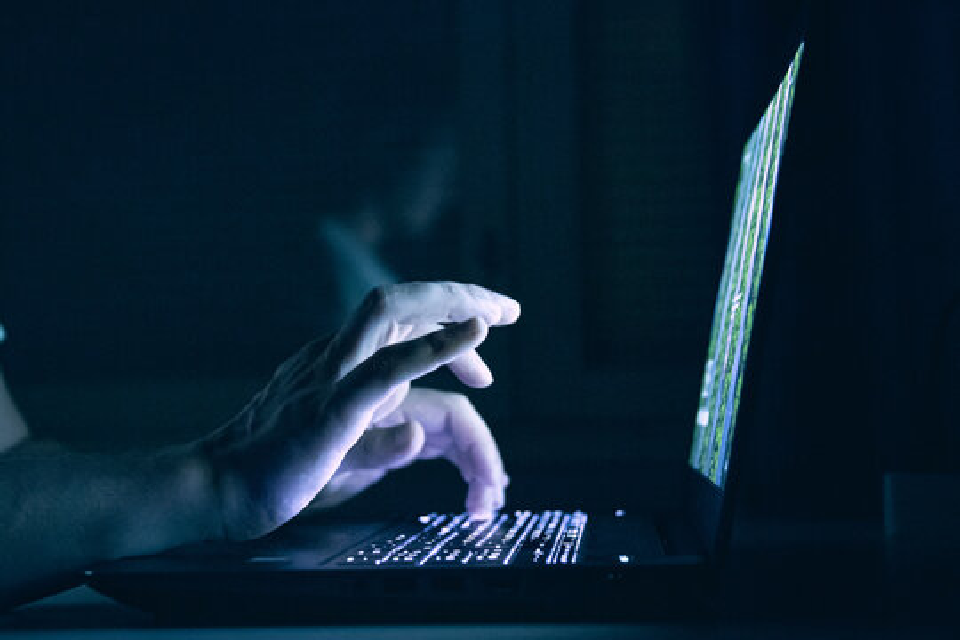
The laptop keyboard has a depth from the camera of 61.9 centimetres.
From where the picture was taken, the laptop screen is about 61.8 centimetres away.
